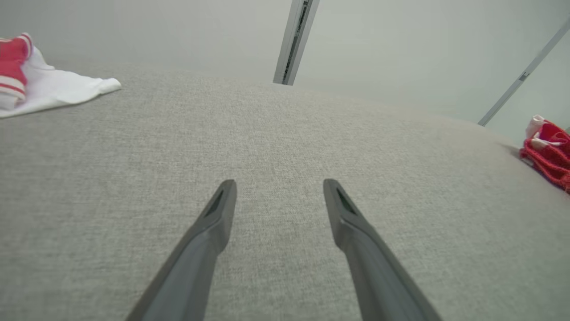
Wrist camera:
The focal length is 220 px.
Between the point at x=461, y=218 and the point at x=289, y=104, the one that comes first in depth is the point at x=461, y=218.
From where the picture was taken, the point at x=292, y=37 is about 60 cm away.
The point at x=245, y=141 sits 18 cm from the camera.
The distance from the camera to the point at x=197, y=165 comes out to 15 cm.
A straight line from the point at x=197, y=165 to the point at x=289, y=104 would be 15 cm long.
